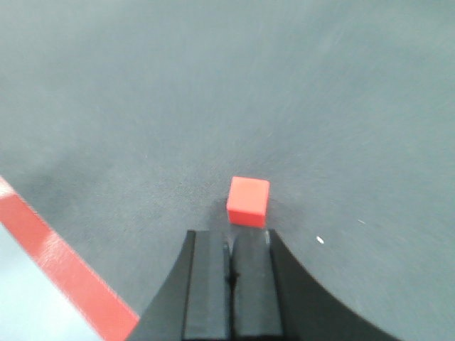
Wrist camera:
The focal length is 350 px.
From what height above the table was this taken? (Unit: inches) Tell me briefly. The lens's height over the table is 12.4 inches.
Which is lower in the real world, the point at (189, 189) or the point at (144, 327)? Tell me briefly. Of the point at (189, 189) and the point at (144, 327), the point at (189, 189) is lower.
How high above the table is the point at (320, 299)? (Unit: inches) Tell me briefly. Relative to the table, the height of the point at (320, 299) is 9.1 inches.
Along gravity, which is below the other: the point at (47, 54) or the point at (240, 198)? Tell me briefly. Of the point at (47, 54) and the point at (240, 198), the point at (47, 54) is lower.
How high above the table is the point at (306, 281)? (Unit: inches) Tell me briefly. The point at (306, 281) is 8.9 inches above the table.
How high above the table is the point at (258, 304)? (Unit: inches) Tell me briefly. The point at (258, 304) is 8.9 inches above the table.
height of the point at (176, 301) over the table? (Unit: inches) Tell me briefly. Relative to the table, the height of the point at (176, 301) is 9.0 inches.
